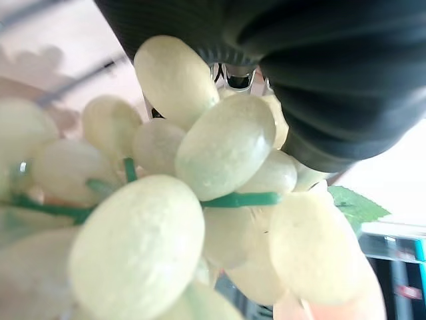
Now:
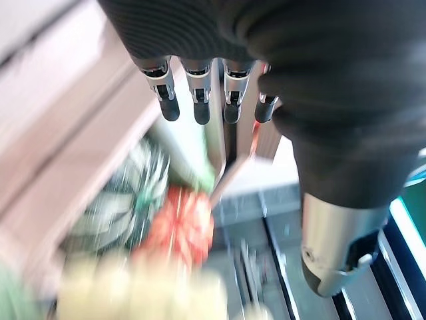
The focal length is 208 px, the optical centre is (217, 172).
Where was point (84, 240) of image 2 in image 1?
hidden
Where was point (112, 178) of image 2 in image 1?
hidden
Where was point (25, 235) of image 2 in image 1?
hidden
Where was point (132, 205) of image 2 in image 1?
hidden
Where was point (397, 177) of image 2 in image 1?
on the gripper
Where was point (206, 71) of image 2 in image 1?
moved
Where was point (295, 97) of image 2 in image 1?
on the gripper
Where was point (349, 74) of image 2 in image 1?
on the gripper
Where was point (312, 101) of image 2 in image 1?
on the gripper
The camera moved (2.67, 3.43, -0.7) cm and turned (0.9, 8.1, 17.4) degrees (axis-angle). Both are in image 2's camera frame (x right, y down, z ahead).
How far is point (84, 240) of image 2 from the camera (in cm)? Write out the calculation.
Same point in image 1: hidden, so can't triangulate
Estimated depth ≈ 24.6 cm
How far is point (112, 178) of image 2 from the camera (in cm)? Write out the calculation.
Same point in image 1: hidden, so can't triangulate
Estimated depth ≈ 26.9 cm
